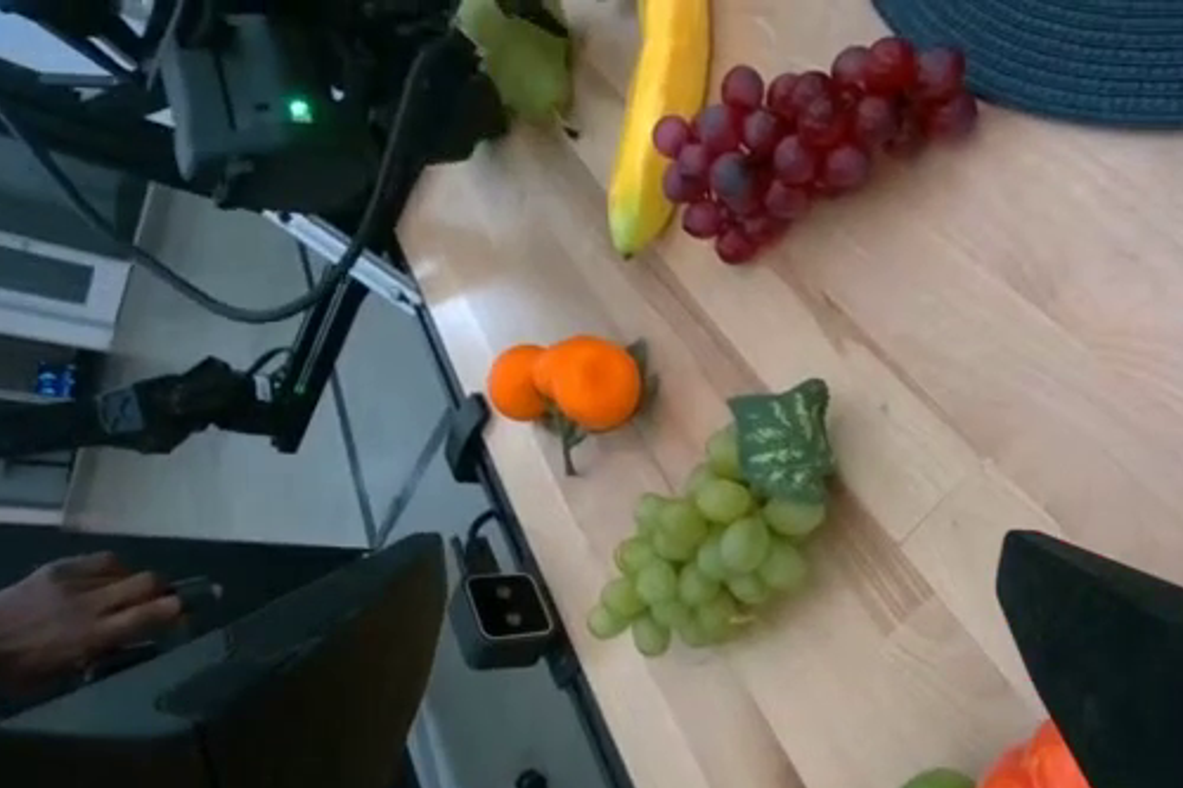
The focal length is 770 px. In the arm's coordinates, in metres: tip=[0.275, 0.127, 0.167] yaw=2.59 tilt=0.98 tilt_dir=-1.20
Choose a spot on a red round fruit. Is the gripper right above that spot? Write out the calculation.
Red round fruit: at (741, 81)
Spot straight below the gripper: (1150, 561)
Error right in the picture ≈ -0.112 m
Error up in the picture ≈ 0.191 m
Picture right, in the arm's axes = (cos(yaw), sin(yaw)) = (cos(2.59), sin(2.59)) = (-0.852, 0.524)
Picture up, in the arm's axes = (-sin(yaw), cos(yaw)) = (-0.524, -0.852)
Move = error right × picture right + error up × picture up = -0.112 × (-0.852, 0.524) + 0.191 × (-0.524, -0.852) = (-0.005, -0.221) m
Target = tip + move = (0.275, 0.127) + (-0.005, -0.221) = (0.270, -0.094) m
Length of the move = √((-0.005)² + (-0.221)²) = 0.221 m
Lined up (within 0.02 m)? 0.221 ≥ 0.02, so no
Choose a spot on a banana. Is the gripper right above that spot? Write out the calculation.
Banana: at (668, 91)
Spot straight below the gripper: (1150, 561)
Error right in the picture ≈ -0.181 m
Error up in the picture ≈ 0.231 m
Picture right, in the arm's axes = (cos(yaw), sin(yaw)) = (cos(2.59), sin(2.59)) = (-0.852, 0.524)
Picture up, in the arm's axes = (-sin(yaw), cos(yaw)) = (-0.524, -0.852)
Move = error right × picture right + error up × picture up = -0.181 × (-0.852, 0.524) + 0.231 × (-0.524, -0.852) = (0.033, -0.292) m
Target = tip + move = (0.275, 0.127) + (0.033, -0.292) = (0.308, -0.165) m
Length of the move = √(0.033² + (-0.292)²) = 0.294 m
Lined up (within 0.02 m)? 0.294 ≥ 0.02, so no
